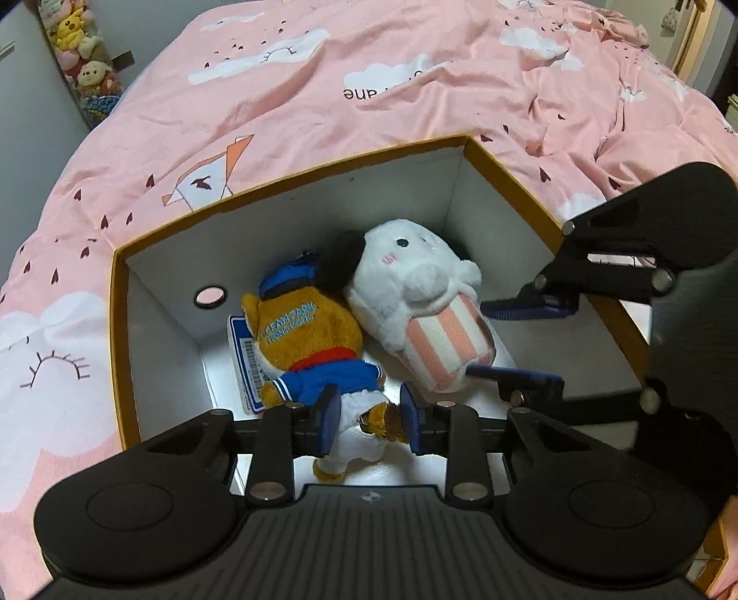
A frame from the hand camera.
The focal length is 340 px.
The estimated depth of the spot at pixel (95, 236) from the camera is 24.5cm.
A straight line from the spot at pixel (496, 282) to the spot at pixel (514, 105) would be 25.4cm long.
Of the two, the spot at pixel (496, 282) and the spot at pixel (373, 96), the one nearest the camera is the spot at pixel (496, 282).
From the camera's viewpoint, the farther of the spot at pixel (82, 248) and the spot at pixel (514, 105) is the spot at pixel (514, 105).
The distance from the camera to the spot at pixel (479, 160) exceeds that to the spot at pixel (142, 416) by 7.4cm.
